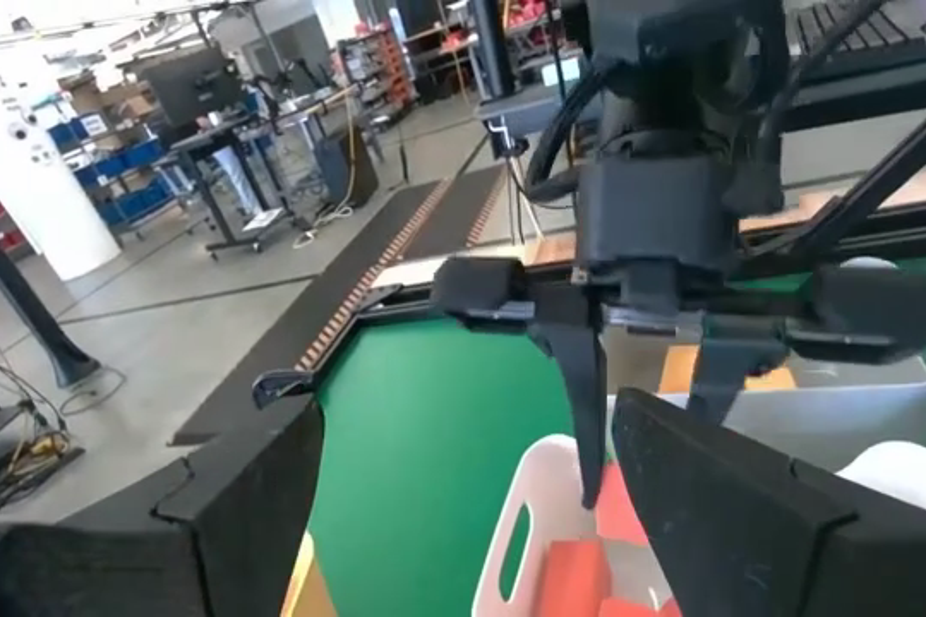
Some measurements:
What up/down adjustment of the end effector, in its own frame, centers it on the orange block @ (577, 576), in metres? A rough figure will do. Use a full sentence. The TCP, moving up or down in the tool frame to center on the orange block @ (577, 576), needs to go 0.20 metres down.
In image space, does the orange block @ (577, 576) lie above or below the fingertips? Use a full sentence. The orange block @ (577, 576) appears below the fingertips in the 2D image.
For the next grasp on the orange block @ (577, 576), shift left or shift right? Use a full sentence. The orange block @ (577, 576) is positioned to the gripper's right.
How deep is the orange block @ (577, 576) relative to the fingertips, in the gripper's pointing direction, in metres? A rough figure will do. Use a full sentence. The remaining forward travel before the fingers are even with the orange block @ (577, 576) is 0.16 metres.
